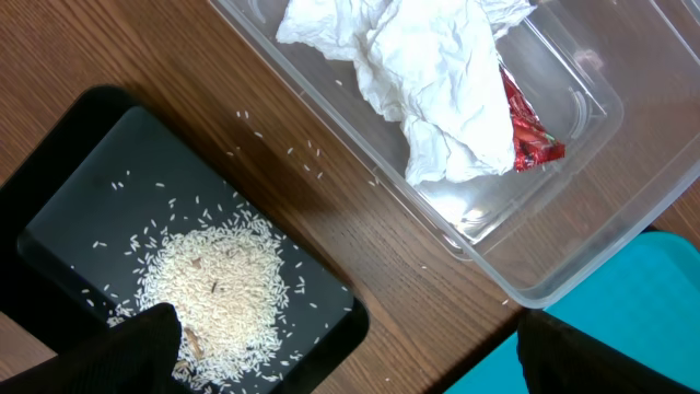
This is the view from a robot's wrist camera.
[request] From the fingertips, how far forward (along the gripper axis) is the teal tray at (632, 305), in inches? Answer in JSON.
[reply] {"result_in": 7.0}
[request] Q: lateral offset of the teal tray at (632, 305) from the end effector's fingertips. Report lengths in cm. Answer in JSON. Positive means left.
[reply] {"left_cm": -26.1}
